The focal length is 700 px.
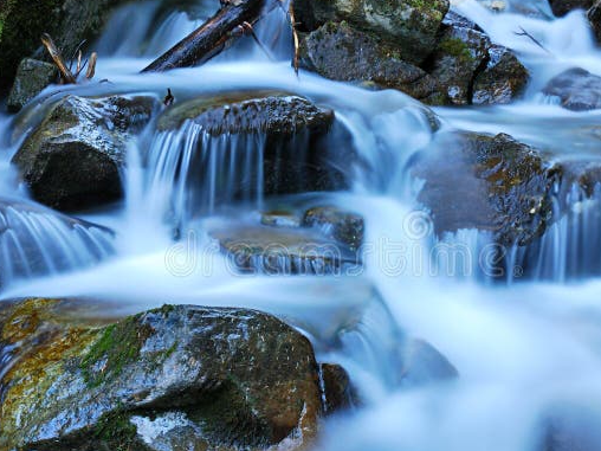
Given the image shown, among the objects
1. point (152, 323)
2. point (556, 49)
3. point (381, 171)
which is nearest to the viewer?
point (152, 323)

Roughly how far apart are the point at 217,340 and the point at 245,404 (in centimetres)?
30

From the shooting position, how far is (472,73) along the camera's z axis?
7084 millimetres

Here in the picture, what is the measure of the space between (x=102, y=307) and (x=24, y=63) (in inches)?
111

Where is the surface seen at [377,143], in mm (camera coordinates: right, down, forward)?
(647, -678, 5821)

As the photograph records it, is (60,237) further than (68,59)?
No

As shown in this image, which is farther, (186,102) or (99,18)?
(99,18)

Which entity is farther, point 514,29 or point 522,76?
point 514,29

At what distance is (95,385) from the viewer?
10.0ft

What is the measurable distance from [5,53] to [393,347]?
4078 mm

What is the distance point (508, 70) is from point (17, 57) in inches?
184

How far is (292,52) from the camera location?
7358 mm

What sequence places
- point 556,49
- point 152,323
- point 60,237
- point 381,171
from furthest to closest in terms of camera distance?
point 556,49, point 381,171, point 60,237, point 152,323

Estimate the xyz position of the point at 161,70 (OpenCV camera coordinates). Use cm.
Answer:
(-130, -145, 671)

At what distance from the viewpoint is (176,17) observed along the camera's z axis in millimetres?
7998

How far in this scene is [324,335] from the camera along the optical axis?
12.4 feet

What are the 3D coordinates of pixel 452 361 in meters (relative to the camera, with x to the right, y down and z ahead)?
(0.87, 0.78, 3.96)

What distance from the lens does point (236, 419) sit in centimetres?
301

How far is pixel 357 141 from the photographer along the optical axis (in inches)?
227

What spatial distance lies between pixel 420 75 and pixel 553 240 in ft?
9.04

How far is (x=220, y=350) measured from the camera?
3.06m

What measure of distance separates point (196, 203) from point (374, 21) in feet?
9.46

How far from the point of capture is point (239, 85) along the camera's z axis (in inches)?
244
